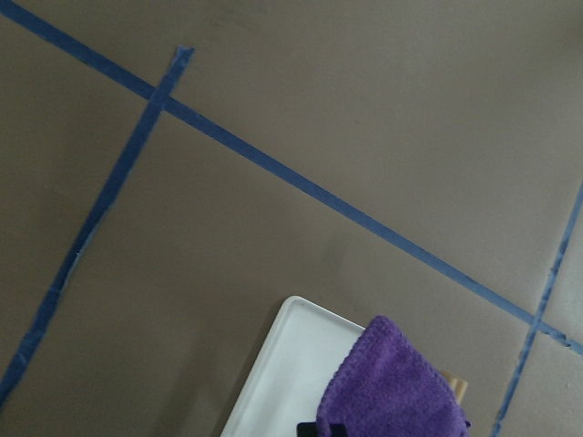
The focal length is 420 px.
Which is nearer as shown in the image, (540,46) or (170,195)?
(170,195)

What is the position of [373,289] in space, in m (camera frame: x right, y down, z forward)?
(0.068, 0.056, 0.349)

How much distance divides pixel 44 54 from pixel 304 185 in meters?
0.187

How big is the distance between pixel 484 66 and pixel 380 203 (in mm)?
167

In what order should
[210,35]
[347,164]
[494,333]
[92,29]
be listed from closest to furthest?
[92,29], [210,35], [347,164], [494,333]

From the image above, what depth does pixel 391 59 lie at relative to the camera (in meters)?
0.347

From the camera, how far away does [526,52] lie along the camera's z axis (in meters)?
0.405

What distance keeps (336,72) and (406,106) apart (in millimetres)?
69

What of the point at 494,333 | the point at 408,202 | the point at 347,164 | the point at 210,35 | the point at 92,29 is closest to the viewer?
the point at 92,29

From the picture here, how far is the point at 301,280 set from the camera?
1.063 ft

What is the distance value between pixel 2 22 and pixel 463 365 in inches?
17.11

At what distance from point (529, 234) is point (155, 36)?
376 millimetres

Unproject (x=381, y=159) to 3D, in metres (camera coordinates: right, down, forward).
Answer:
(0.073, -0.050, 0.347)

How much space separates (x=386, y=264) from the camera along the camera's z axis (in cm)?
35.3

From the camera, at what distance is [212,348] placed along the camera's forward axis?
30.0cm

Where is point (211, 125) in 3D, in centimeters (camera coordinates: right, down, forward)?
(-5.5, -6.6, 29.3)

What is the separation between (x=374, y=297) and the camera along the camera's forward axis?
35.0 centimetres

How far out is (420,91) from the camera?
0.359 m

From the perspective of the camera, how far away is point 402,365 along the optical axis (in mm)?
230

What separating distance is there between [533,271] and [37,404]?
0.432 m

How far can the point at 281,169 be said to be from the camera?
0.314 metres

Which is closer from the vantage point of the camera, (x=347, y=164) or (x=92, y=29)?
(x=92, y=29)

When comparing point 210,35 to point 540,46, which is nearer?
point 210,35
